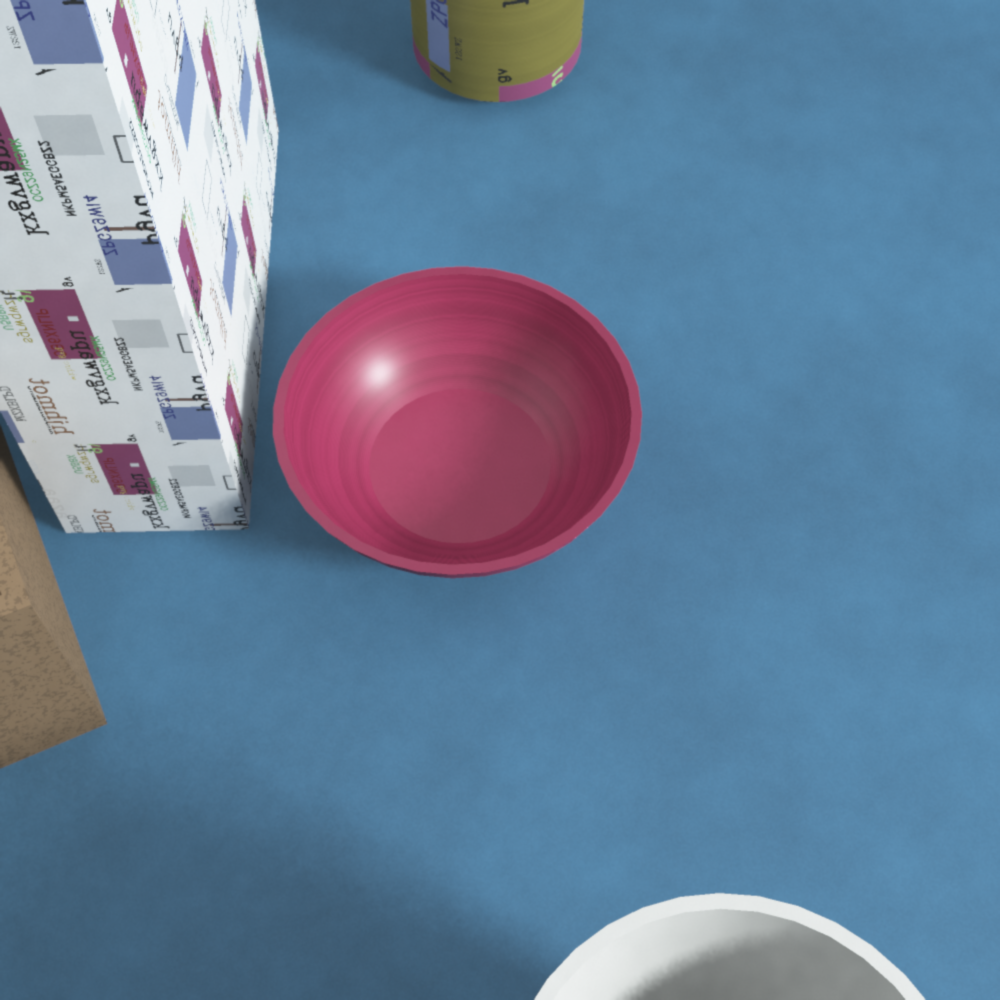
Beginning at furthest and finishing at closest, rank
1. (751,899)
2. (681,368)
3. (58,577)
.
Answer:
(681,368) → (58,577) → (751,899)

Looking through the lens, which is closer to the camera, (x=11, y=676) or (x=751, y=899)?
(x=751, y=899)

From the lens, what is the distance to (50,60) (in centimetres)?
26.9

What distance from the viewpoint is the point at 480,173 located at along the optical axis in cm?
49.8

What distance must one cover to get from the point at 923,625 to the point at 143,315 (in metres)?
0.233

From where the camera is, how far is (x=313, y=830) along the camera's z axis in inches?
15.00

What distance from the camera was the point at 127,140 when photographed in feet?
0.942

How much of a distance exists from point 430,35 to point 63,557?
219mm

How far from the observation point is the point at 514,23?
0.478 meters

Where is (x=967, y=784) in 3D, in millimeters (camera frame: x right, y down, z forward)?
(127, 77, 387)

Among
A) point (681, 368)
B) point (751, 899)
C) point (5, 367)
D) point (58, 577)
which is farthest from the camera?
point (681, 368)

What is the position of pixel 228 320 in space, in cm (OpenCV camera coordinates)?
(-7.6, -5.0, 39.9)

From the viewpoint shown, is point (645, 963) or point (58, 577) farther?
point (58, 577)

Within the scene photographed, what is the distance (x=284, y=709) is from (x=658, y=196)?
0.725ft

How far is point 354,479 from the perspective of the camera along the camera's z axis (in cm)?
42.7

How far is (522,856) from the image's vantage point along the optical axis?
37.7 centimetres

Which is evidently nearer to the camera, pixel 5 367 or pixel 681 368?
pixel 5 367

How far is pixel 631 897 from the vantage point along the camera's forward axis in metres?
0.372

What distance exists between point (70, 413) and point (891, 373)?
25.2 centimetres

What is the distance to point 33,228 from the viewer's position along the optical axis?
12.17 inches

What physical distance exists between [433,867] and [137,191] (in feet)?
0.616

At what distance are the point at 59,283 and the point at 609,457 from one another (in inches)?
6.45

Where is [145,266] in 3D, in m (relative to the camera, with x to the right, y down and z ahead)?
(-0.080, -0.052, 0.321)
